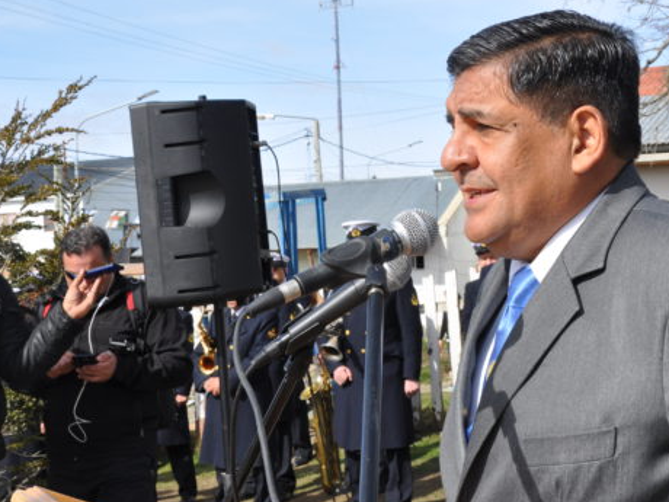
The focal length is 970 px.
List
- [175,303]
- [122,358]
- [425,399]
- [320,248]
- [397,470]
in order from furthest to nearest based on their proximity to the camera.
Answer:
[320,248] > [425,399] > [397,470] > [122,358] > [175,303]

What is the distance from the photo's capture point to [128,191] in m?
38.6

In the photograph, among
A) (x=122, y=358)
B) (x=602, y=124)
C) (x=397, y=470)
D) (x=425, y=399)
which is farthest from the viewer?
(x=425, y=399)

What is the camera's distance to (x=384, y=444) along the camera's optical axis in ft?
25.0

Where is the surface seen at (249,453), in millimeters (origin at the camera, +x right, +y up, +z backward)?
(-224, -535, -2624)

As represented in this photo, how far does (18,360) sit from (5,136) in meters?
3.58

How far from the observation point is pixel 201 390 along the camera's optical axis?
8780 mm

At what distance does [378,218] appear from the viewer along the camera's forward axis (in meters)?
34.1

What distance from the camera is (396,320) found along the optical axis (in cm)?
775

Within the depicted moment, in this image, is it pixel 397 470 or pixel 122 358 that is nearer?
pixel 122 358

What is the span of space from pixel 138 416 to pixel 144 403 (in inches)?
4.0

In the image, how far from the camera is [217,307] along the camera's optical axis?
3511mm

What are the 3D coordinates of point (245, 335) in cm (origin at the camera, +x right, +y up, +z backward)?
(-70, -66, -775)

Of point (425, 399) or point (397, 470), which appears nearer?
point (397, 470)

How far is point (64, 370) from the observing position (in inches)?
194

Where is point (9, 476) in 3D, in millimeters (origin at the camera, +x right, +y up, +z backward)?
(-2410, -1673, -7490)

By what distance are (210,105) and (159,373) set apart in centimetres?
189

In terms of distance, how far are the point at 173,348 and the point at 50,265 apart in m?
3.11

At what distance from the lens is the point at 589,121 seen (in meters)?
1.67

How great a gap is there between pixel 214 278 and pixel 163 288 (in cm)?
19

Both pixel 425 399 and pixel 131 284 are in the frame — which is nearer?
pixel 131 284

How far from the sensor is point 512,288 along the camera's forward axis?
1876 millimetres

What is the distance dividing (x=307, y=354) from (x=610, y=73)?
3.41 feet
